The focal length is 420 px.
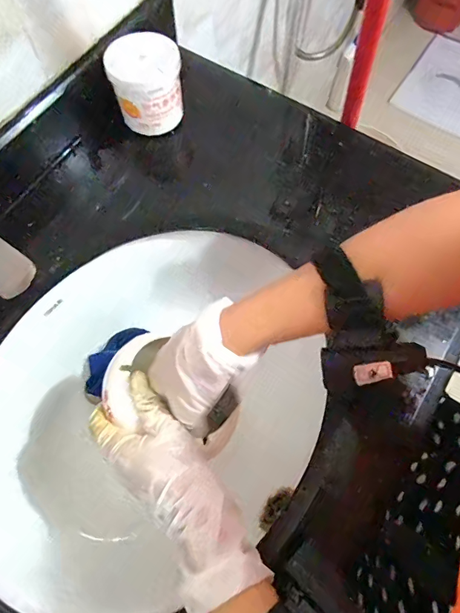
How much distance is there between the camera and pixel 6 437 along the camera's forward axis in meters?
0.498

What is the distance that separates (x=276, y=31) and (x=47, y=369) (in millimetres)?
747

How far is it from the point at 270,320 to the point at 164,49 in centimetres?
34.4

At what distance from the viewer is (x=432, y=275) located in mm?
268

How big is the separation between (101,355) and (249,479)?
0.841 feet

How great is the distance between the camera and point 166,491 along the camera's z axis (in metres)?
0.308

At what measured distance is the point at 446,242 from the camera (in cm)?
25.1

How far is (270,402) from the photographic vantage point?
60.3 centimetres

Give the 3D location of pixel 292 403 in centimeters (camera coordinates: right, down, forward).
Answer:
(8.8, 13.7, 60.1)

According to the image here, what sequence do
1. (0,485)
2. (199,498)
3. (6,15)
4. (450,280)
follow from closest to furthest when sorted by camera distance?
(450,280)
(199,498)
(6,15)
(0,485)

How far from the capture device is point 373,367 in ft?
0.964

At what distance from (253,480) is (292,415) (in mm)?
102

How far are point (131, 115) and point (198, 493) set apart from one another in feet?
1.336

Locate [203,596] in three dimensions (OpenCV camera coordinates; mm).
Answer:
(-17, 181, 265)

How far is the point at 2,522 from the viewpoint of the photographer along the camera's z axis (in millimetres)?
427

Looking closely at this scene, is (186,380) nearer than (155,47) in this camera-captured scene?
Yes

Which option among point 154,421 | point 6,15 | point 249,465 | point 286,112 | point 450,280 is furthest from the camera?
point 249,465

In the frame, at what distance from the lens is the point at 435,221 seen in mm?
249

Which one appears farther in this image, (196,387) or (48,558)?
(48,558)

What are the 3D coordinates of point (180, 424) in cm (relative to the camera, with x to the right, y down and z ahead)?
(-4.0, 9.6, 34.3)

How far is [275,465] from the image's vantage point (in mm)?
581

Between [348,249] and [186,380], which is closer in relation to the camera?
[348,249]

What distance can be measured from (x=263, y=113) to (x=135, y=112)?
0.519ft
